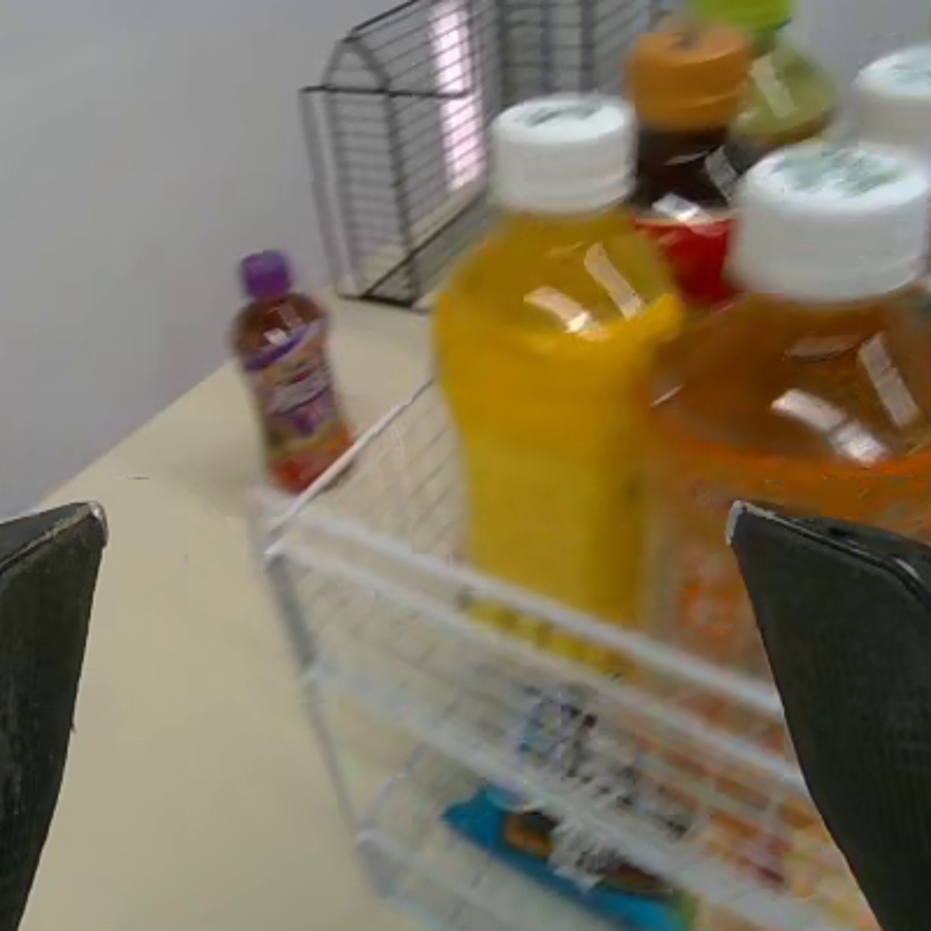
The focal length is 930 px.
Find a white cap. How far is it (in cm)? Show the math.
Position in the image: (566, 145)
Opposite edges: (494, 153), (634, 153)
Apparent size = 634 - 494 = 140 px
Physical size ≈ 2.9 cm
Distance from the camera = focal length * physical size / apparent size = 930 * 2.9 / 140 = 19.3 cm
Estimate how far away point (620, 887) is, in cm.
30.2
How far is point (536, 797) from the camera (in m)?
0.239
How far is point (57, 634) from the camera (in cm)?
8.6
